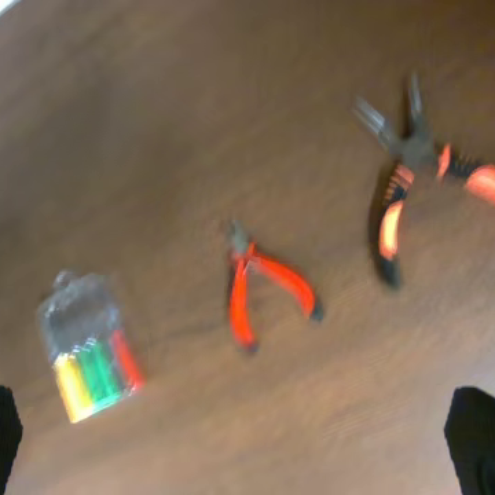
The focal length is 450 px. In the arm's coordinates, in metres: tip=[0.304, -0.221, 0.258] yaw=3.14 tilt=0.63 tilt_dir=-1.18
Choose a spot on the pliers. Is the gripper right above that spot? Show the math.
Pliers: pixel (417, 153)
Going straight down, the gripper lands at: (325, 340)
Gap right in the picture ≈ 0.074 m
Gap up in the picture ≈ 0.144 m
Picture right, in the arm's axes = (cos(yaw), sin(yaw)) = (cos(3.14), sin(3.14)) = (-1.000, 0.002)
Picture up, in the arm's axes = (-sin(yaw), cos(yaw)) = (-0.002, -1.000)
Move = gap right × picture right + gap up × picture up = 0.074 × (-1.000, 0.002) + 0.144 × (-0.002, -1.000) = (-0.074, -0.144) m
Target = tip + move = (0.304, -0.221) + (-0.074, -0.144) = (0.230, -0.365) m
Distance to move = √((-0.074)² + (-0.144)²) = 0.162 m
Lined up (within 0.02 m)? 0.162 ≥ 0.02, so no
